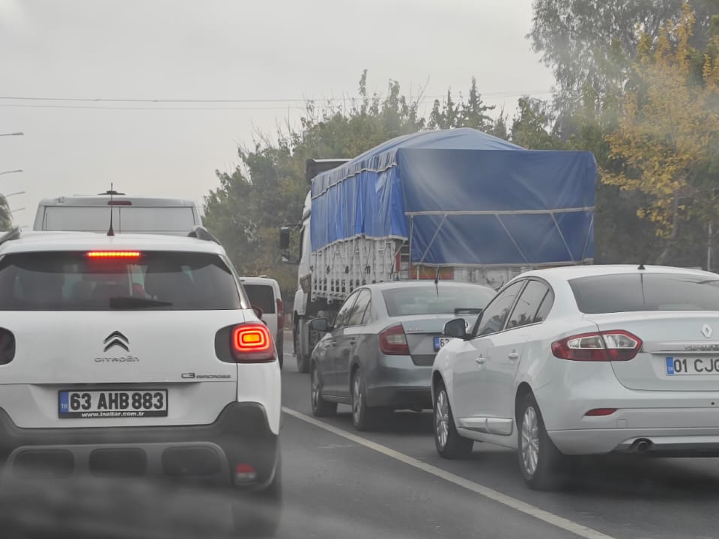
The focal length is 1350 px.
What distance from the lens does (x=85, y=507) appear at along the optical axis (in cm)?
827

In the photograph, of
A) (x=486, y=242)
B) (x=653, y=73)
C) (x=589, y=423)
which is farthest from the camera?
(x=653, y=73)

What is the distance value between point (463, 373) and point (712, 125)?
22.5 meters

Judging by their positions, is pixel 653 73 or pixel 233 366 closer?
pixel 233 366

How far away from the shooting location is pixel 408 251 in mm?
18026

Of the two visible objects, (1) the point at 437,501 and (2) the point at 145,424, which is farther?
(1) the point at 437,501

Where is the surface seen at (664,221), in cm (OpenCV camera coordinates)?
(768, -122, 3396)

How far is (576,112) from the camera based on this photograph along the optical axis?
43405 mm

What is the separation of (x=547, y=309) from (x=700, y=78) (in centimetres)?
2547

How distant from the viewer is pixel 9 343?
6.57m

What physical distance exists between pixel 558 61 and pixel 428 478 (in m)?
47.4

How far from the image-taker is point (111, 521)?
7822mm

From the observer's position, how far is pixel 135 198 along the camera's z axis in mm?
15658

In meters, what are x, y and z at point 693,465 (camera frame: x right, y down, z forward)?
(2.57, 1.51, 10.37)

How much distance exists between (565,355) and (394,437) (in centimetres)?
466

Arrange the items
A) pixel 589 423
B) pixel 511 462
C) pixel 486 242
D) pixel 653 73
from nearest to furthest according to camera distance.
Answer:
pixel 589 423, pixel 511 462, pixel 486 242, pixel 653 73

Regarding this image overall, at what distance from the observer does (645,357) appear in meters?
8.11

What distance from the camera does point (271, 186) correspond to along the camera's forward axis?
69.4 metres

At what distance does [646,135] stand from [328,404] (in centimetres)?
1962

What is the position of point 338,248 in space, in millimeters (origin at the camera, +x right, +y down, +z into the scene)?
(-367, -355, 23286)

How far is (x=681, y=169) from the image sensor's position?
106ft

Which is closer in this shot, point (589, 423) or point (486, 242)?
point (589, 423)

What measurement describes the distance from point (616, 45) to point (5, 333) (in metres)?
34.3
